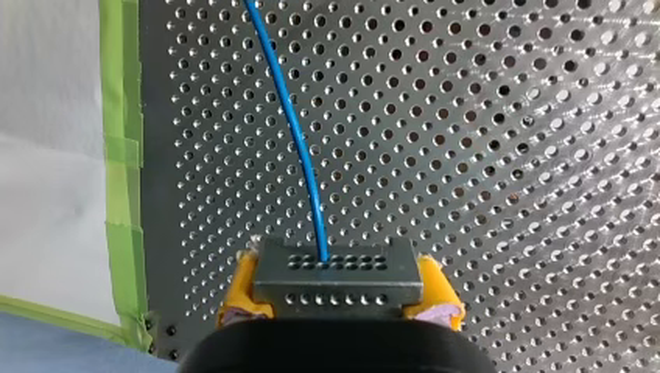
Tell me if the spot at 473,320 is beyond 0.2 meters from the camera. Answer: Yes
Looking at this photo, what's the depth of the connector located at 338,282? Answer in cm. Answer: 10.9
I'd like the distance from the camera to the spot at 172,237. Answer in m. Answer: 0.464
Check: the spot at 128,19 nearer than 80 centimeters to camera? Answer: Yes
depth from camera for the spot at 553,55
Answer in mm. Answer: 323
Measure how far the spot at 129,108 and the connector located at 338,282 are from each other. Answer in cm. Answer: 38.5
